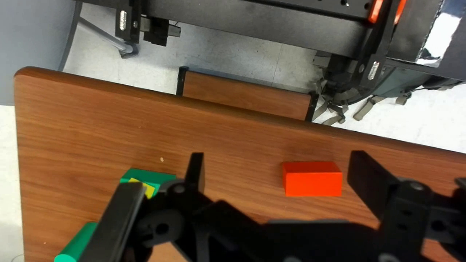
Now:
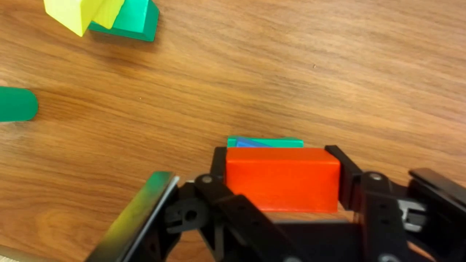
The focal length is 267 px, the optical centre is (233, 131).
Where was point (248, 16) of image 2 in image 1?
[236, 176]
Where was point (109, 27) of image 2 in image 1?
hidden
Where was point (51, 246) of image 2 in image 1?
out of view
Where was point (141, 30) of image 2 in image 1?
hidden
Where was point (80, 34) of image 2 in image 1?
hidden
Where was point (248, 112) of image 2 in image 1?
hidden
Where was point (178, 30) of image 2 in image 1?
hidden
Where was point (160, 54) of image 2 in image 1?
hidden
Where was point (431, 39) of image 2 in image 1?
hidden
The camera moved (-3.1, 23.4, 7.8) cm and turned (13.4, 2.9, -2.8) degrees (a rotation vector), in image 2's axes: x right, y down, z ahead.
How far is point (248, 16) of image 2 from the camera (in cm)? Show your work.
Same point in image 1: (236, 176)
Lens distortion: small
Without the rotation = (236, 176) rotated by (-13.4, -2.9, 2.8) degrees = (218, 244)
Parallax in y = 244 − 16 = 228 px
Pixels from centre = 244 − 131 = 113 px
Depth = (focal length × move down − pixels from centre × move ahead) / parallax = (267 × 23.4 − 113 × 7.8) / 228 = (6247.8 − 881.4) / 228 = 5366.4 / 228 = 23.5 cm
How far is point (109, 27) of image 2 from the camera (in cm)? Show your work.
Same point in image 1: hidden, so can't triangulate
Estimated depth ≈ 20.4 cm
